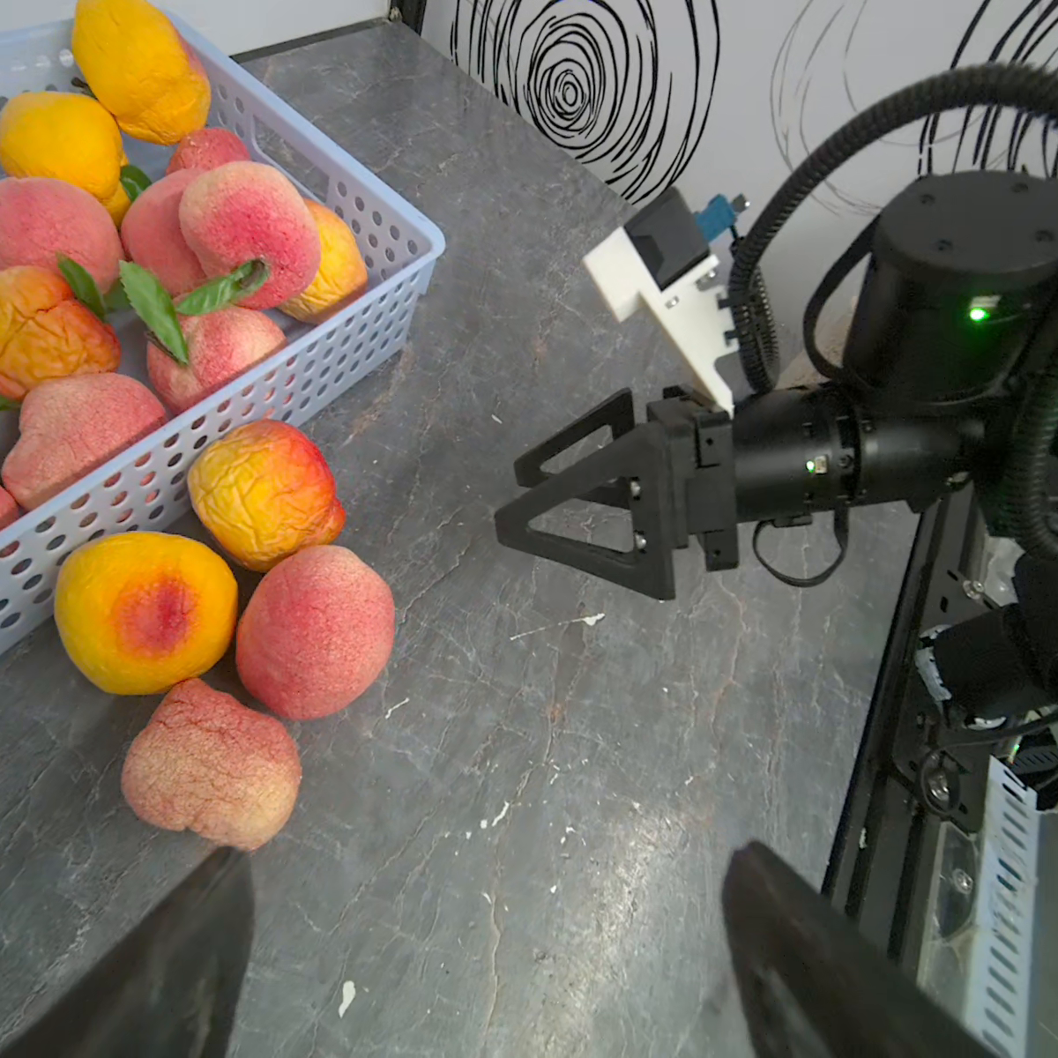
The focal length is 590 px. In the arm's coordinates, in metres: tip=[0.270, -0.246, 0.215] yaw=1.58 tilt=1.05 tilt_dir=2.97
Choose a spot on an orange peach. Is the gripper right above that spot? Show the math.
Orange peach: pixel (212, 769)
Spot straight below the gripper: (346, 903)
Offset right in the image ≈ -0.062 m
Offset up in the image ≈ 0.040 m
Image right, in the arm's axes = (cos(yaw), sin(yaw)) = (cos(1.58), sin(1.58)) = (-0.009, 1.000)
Image up, in the arm's axes = (-sin(yaw), cos(yaw)) = (-1.000, -0.009)
Move = offset right × image right + offset up × image up = -0.062 × (-0.009, 1.000) + 0.040 × (-1.000, -0.009) = (-0.039, -0.062) m
Goal = tip + move = (0.270, -0.246) + (-0.039, -0.062) = (0.231, -0.308) m
Length of the move = √((-0.039)² + (-0.062)²) = 0.073 m
Lined up (within 0.02 m)? 0.073 ≥ 0.02, so no
